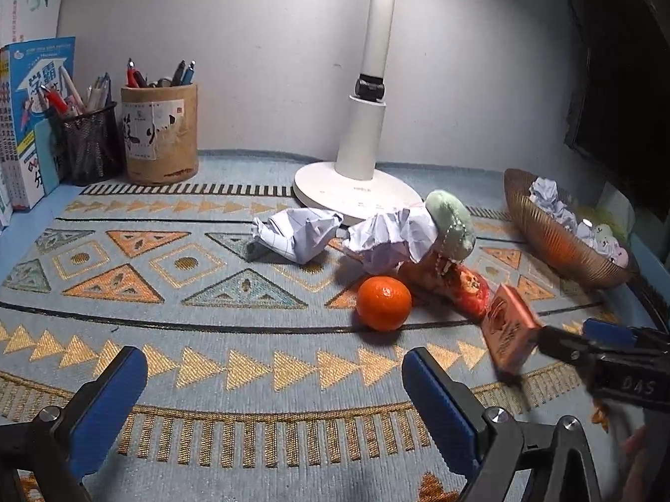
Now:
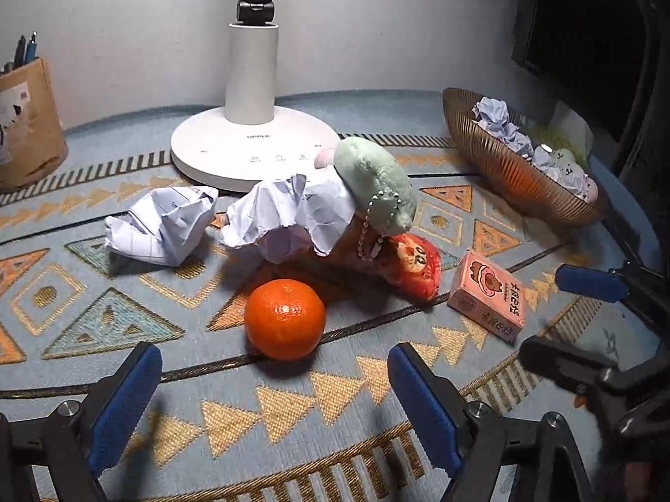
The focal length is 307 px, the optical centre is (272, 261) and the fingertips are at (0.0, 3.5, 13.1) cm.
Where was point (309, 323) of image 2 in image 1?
[402, 305]
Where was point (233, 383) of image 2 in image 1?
[341, 342]
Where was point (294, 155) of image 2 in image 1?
[389, 206]
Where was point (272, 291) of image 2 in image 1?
[379, 281]
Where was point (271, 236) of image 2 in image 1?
[378, 250]
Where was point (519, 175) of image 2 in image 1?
[560, 241]
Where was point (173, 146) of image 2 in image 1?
[296, 182]
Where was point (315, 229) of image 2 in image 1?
[412, 244]
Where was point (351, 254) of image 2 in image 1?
[427, 274]
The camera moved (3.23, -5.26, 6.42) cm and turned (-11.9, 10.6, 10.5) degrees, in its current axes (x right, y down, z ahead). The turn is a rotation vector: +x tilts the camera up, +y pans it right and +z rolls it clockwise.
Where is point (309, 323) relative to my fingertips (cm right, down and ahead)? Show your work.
In image 1: (402, 305)
Lens distortion: small
Without the rotation = (402, 305) rotated by (11.9, -10.6, -10.5) degrees = (339, 222)
Shift in y = 222 - 323 = -101 px
Pixels from centre = 222 - 261 = -39 px
Depth = (focal length * move down - pixels from centre * move ahead) / shift = (307 * (-5.26) - (-39) * 6.42) / (-101) = (-1614.82 - (-250.38)) / (-101) = -1364.44 / (-101) = 13.5 cm
Right of the camera = (x - centre x) * depth / focal length = (309 - 272) * 13.5 / 307 = 1.6 cm
Down from the camera = (y - centre y) * depth / focal length = (323 - 261) * 13.5 / 307 = 2.7 cm
Offset = (right, down, depth) - fingertips = (1.6, 2.7, 13.5) - (0.0, 3.5, 13.1) = (1.6, -0.8, 0.4) cm
Between the fingers? maybe
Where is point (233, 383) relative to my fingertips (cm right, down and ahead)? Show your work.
In image 1: (341, 342)
Lens distortion: small
Without the rotation = (341, 342) rotated by (11.9, -10.6, -10.5) degrees = (289, 267)
Shift in y = 267 - 383 = -116 px
Pixels from centre = 267 - 261 = 6 px
Depth = (focal length * move down - pixels from centre * move ahead) / shift = (307 * (-5.26) - 6 * 6.42) / (-116) = (-1614.82 - 38.52) / (-116) = -1653.34 / (-116) = 14.3 cm
Right of the camera ≈ -1.9 cm
Down from the camera ≈ 6.0 cm
Offset = (right, down, depth) - fingertips = (-1.9, 6.0, 14.3) - (0.0, 3.5, 13.1) = (-1.9, 2.5, 1.2) cm
Between the fingers? no
